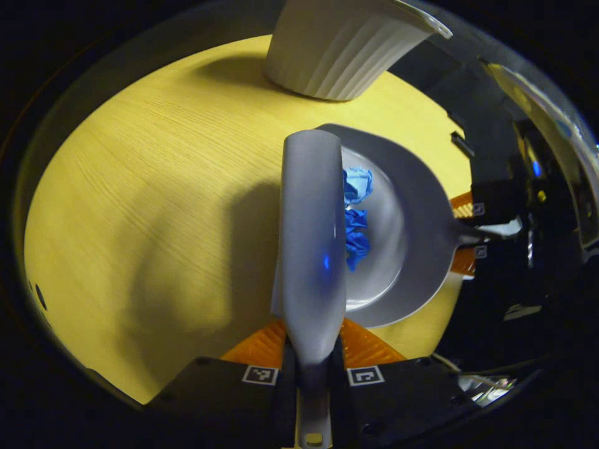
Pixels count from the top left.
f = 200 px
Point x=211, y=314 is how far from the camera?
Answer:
15.4 cm.
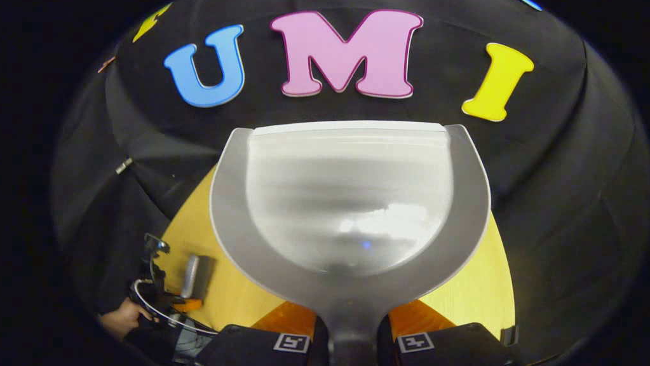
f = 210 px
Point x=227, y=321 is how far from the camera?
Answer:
33.4 cm.
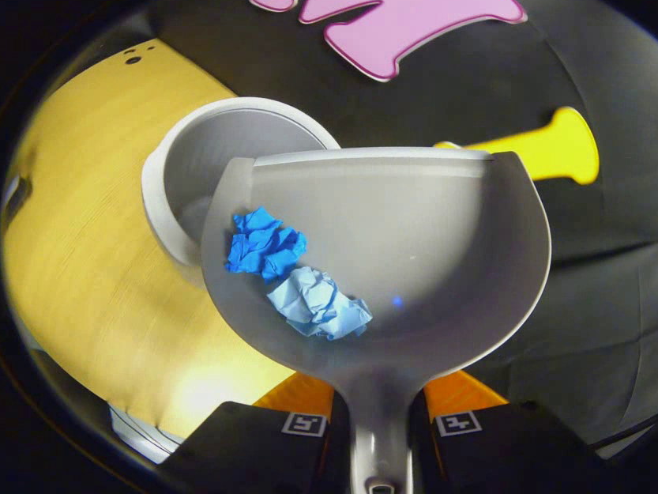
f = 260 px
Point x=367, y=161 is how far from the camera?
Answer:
16.7 cm.
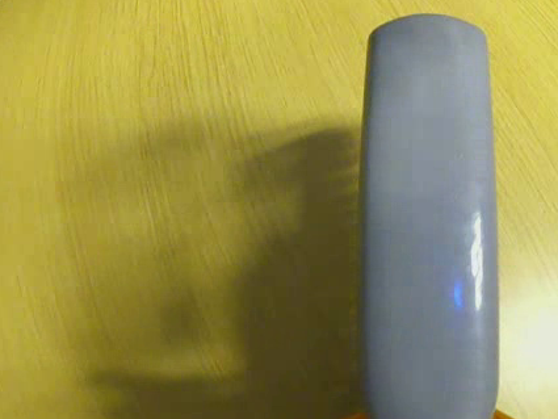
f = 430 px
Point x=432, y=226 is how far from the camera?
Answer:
9.7 cm.
